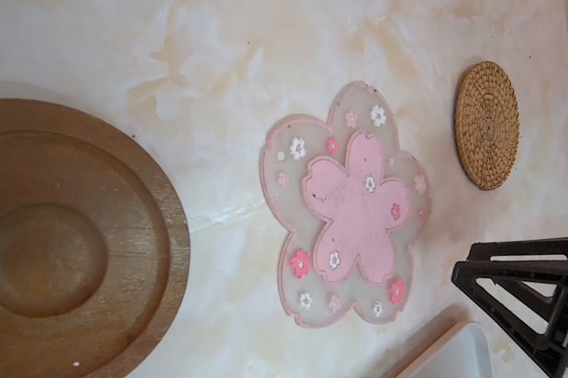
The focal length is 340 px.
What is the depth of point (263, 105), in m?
0.190
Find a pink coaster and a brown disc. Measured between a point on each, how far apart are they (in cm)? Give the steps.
Pink coaster: pixel (346, 187), depth ≈ 22.5 cm
Brown disc: pixel (4, 241), depth ≈ 12.5 cm
Gap in the image plane ≈ 14.5 cm
Depth gap = 22.5 - 12.5 = 10.0 cm
Straight-line distance = √(gap in the image plane² + depth gap²) = √(14.5² + 10.0²) = 17.6 cm
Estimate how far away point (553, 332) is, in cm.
19.2
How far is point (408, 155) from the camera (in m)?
0.261
